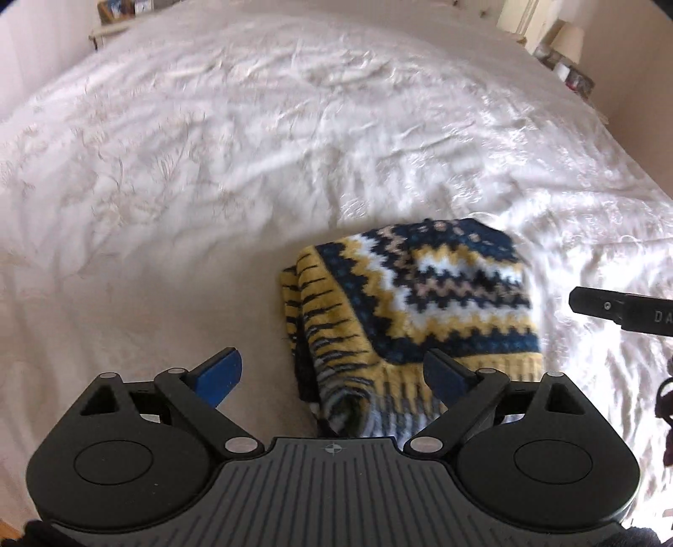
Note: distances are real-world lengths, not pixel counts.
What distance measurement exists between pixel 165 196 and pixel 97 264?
9.9 cm

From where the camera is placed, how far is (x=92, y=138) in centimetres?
30.7

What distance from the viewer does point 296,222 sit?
0.965 ft

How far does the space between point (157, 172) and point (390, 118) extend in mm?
330

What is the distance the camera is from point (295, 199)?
12.16 inches

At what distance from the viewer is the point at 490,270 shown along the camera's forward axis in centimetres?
25.2

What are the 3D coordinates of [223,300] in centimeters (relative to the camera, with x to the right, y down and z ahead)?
(-8.8, 1.6, 24.1)

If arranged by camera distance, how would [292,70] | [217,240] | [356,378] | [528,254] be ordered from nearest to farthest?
[356,378] → [217,240] → [528,254] → [292,70]

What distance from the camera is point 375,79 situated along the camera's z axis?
1.602 feet

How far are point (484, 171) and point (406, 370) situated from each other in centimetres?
33.1

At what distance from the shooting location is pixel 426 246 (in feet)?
0.86

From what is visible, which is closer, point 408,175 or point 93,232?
point 93,232

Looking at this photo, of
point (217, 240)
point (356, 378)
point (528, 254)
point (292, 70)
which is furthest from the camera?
point (292, 70)

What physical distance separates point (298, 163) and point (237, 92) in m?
0.19

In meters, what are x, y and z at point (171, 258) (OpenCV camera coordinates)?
(-0.143, -0.019, 0.252)

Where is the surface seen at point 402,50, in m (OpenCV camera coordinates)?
(0.182, -0.598, 0.638)

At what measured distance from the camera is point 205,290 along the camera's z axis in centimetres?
24.2

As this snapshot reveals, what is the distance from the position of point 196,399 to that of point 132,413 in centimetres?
2.0

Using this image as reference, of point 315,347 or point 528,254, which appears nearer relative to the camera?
point 315,347

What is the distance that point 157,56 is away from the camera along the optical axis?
0.46 m

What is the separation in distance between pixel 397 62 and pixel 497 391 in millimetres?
715

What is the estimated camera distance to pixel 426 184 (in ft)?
1.17

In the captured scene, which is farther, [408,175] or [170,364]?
[408,175]
